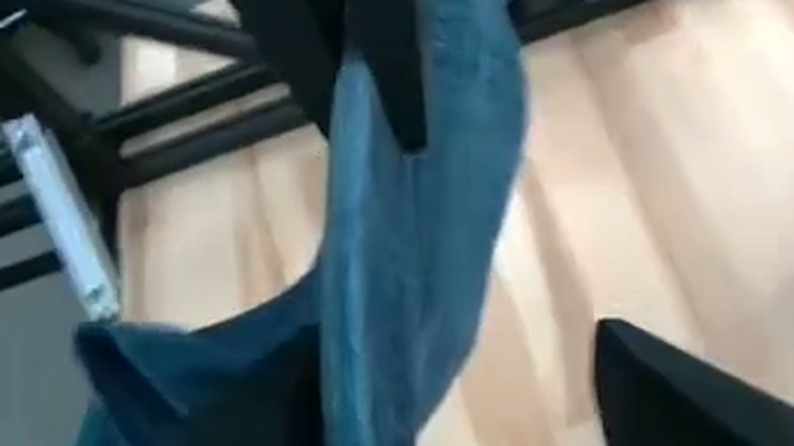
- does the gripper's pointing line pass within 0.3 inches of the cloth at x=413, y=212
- no
